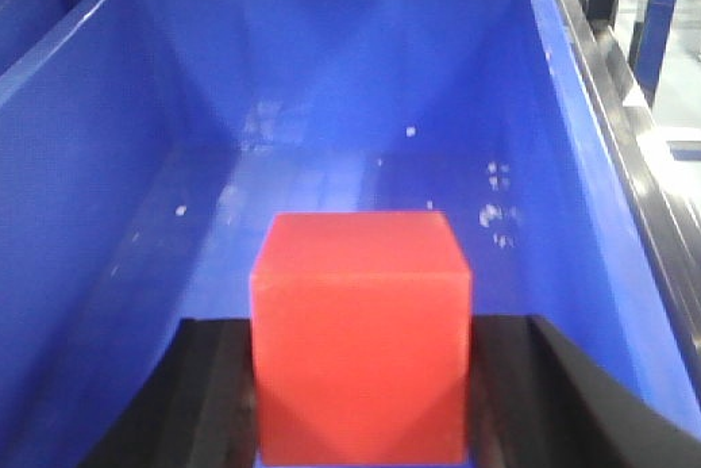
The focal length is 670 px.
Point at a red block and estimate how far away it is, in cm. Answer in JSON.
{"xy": [362, 332], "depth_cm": 10.5}
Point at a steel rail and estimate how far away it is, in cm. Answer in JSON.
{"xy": [663, 206], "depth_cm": 52.3}
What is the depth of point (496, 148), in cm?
61.5
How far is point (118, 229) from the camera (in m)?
0.538
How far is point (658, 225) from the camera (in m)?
0.498
